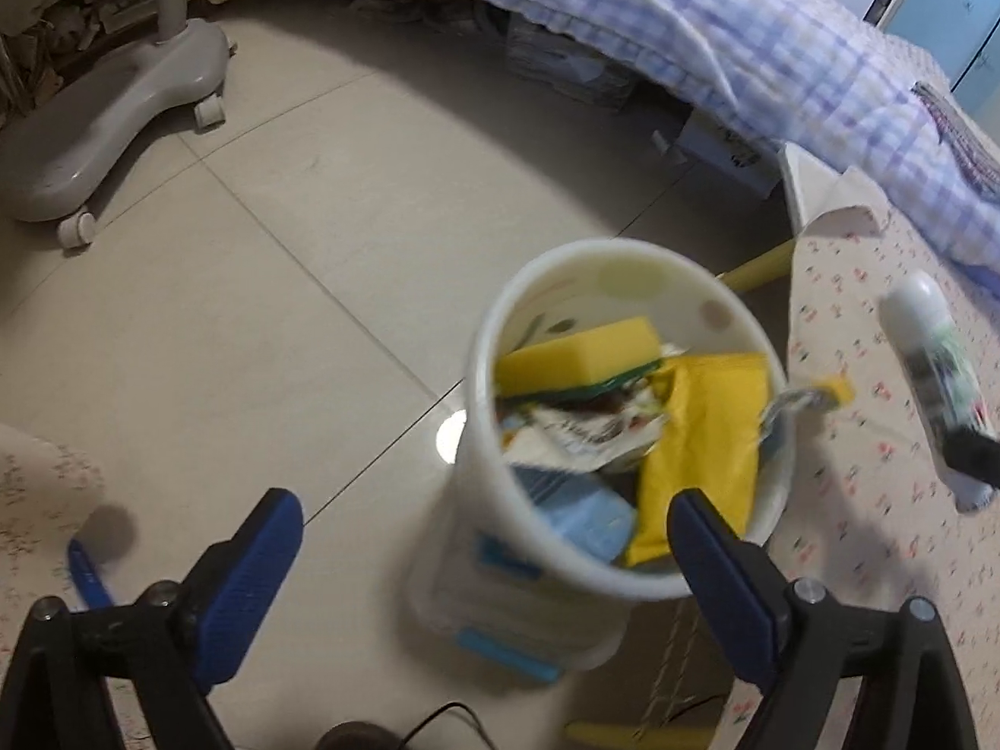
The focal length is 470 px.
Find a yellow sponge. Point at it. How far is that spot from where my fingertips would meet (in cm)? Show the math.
Where the fingertips would meet: pixel (483, 490), depth: about 13.1 cm
Yellow sponge: pixel (580, 364), depth: about 22.4 cm
Ahead = object depth - fingertip depth = 22.4 - 13.1 = 9.3 cm
Right of the fingertips: about 4.7 cm
Down from the fingertips: about -3.7 cm
Total distance = sqrt(ahead^2 + right^2 + down^2) = sqrt(9.3^2 + 4.7^2 + (-3.7)^2) = 11.1 cm
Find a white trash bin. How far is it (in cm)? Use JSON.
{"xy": [593, 281], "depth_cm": 26.8}
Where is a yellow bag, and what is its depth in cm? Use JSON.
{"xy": [715, 398], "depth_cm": 21.6}
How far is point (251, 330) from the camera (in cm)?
52.2
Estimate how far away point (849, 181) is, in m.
0.330
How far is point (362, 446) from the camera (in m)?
0.489
